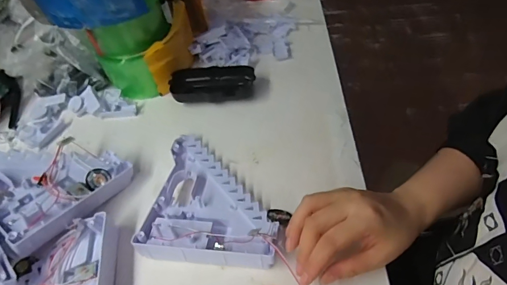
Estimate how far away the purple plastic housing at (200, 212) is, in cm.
39.3
